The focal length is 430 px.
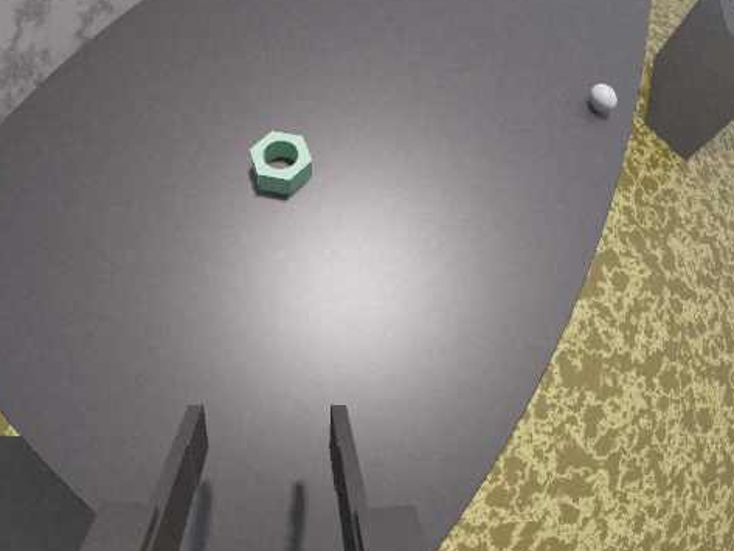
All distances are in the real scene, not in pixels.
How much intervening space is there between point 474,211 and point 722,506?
5.781ft

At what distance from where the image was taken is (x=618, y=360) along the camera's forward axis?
118.4 centimetres

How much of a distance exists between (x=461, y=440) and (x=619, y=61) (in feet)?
1.607

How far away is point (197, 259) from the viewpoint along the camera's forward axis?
27.1 centimetres

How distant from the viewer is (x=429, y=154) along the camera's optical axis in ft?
1.070

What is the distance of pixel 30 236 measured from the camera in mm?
257

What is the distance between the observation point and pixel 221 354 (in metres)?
0.252

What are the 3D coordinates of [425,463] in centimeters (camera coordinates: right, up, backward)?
(4.0, -11.6, -24.9)

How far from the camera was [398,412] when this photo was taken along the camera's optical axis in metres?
0.257

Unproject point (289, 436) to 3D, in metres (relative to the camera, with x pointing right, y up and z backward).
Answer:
(-0.045, -0.097, -0.242)

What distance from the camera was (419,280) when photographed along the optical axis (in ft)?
0.947

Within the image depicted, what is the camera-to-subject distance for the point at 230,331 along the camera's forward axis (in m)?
0.258

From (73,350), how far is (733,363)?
6.604 ft

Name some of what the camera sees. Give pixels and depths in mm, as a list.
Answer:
- ball (602, 98): 362 mm
- nut (275, 151): 298 mm
